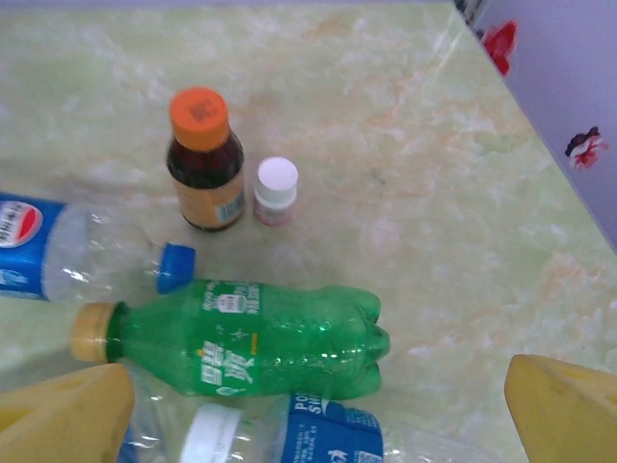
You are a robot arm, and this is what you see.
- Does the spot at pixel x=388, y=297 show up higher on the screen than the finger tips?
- Yes.
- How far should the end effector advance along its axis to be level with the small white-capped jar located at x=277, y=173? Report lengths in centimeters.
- 16.0 centimeters.
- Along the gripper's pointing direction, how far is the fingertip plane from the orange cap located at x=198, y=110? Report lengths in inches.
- 4.9 inches.
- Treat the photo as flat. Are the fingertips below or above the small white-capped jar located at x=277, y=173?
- Below.
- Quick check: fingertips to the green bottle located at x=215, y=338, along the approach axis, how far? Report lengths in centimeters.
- 7.0 centimeters.
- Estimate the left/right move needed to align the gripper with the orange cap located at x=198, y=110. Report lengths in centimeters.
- Left 5.8 centimeters.
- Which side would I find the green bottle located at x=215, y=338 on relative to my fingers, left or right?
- Left.
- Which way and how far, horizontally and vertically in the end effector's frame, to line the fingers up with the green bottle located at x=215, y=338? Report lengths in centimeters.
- Left 4.7 centimeters / down 4.7 centimeters.
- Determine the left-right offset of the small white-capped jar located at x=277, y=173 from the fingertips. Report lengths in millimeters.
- Left 23 millimeters.
